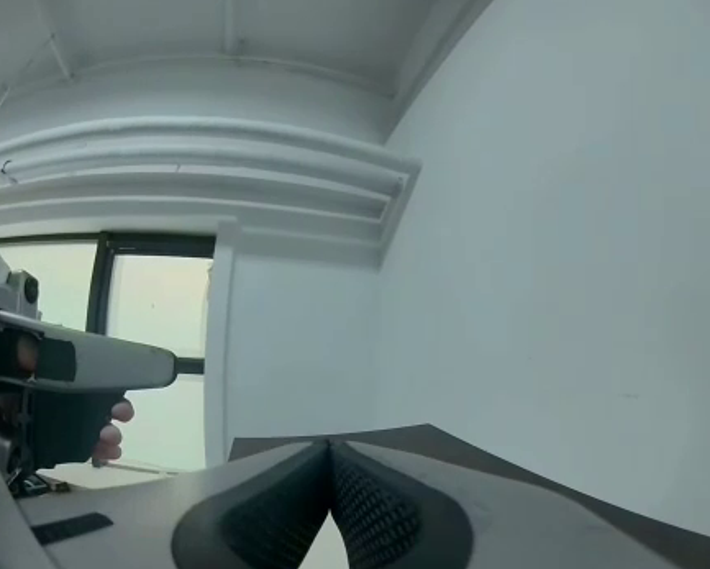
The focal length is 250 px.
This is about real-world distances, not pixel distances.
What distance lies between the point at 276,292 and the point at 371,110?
174.0 cm

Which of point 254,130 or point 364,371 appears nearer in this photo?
point 254,130

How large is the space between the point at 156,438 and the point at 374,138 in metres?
2.90

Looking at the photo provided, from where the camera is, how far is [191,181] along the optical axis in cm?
143.0

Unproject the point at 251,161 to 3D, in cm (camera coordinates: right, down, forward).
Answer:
(-56.7, -71.4, 129.4)

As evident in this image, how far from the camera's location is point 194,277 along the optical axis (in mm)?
1666

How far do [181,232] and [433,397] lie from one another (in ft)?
6.50

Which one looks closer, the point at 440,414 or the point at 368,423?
the point at 440,414

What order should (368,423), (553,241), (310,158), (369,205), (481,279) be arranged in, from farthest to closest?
(369,205), (368,423), (310,158), (481,279), (553,241)

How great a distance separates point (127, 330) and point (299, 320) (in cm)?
137.2

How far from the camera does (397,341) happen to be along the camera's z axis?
144.4cm

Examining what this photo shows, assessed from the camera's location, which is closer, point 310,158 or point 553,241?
point 553,241

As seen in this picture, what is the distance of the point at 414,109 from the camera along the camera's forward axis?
1.50m

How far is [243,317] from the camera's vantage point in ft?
4.70

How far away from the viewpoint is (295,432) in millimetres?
1384

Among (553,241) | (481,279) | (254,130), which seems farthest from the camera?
(254,130)

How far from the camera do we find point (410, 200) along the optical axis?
4.847 ft

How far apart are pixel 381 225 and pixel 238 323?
1201 mm

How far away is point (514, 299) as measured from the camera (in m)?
0.78

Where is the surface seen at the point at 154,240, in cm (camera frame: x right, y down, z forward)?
(-151.1, -38.9, 156.7)

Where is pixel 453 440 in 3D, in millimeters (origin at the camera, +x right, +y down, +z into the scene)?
(403, 598, 841)

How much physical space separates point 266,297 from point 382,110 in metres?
1.88

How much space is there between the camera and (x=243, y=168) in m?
1.34
